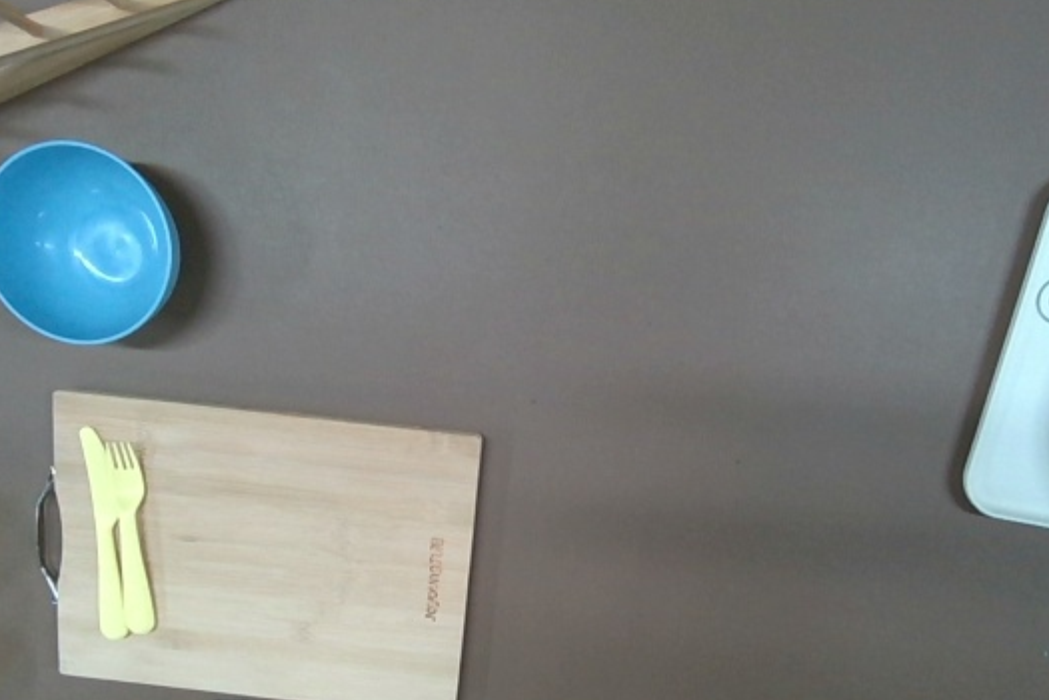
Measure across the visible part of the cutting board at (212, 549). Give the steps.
Real size ~ 32.4 cm
Opposite edges: (63, 534), (469, 576)
Size in the image = sqrt((469 - 63)**2 + (576 - 534)**2) = 408 px
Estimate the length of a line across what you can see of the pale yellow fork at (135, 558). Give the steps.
Real size ~ 15.4 cm
Opposite edges: (124, 443), (143, 632)
Size in the image = sqrt((143 - 124)**2 + (632 - 443)**2) = 190 px
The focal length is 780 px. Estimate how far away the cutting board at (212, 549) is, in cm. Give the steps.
Distance from the camera = focal length * real size / size in the image = 780 * 32.4 / 408 = 61.9 cm
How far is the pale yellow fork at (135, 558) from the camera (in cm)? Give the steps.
Distance from the camera = focal length * real size / size in the image = 780 * 15.4 / 190 = 63.2 cm
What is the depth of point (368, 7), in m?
0.543
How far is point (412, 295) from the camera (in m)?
0.583
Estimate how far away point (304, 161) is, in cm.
56.5
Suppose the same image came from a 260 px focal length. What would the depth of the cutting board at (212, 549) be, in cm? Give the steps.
Distance from the camera = focal length * real size / size in the image = 260 * 32.4 / 408 = 20.6 cm
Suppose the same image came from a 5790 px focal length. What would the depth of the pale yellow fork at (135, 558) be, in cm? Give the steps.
Distance from the camera = focal length * real size / size in the image = 5790 * 15.4 / 190 = 469.3 cm
